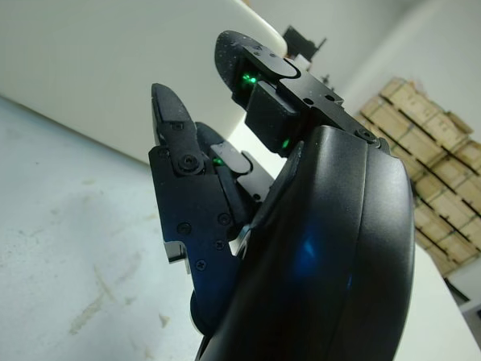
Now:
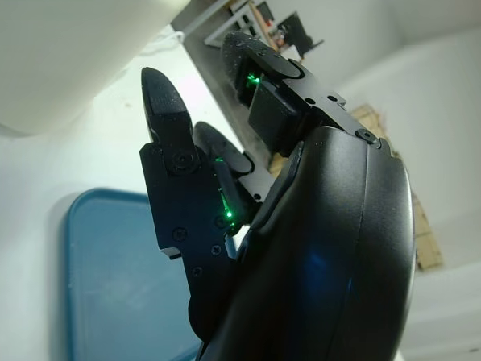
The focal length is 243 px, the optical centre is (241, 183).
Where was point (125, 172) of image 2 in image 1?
hidden
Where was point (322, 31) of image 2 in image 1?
[321, 31]
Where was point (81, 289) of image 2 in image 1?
hidden
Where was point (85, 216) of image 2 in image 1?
hidden
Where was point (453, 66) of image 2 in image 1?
[469, 9]
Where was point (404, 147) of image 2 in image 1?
[453, 104]
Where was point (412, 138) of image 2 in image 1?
[457, 93]
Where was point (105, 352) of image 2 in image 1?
hidden
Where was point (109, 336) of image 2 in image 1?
hidden
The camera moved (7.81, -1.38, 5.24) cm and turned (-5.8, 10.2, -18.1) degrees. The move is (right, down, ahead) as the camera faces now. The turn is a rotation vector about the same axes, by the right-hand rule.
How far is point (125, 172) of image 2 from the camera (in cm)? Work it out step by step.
Match in image 1: hidden, so can't triangulate
Estimated depth ≈ 27.4 cm
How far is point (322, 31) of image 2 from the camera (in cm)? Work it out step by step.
Match in image 1: (321, 31)
Lens distortion: small
Without the rotation = (321, 31) rotated by (5.8, -10.2, 18.1) degrees = (326, 32)
Shift in x = 326 − 322 = 4 px, too small to triangulate
Estimated depth ≈ 338.6 cm
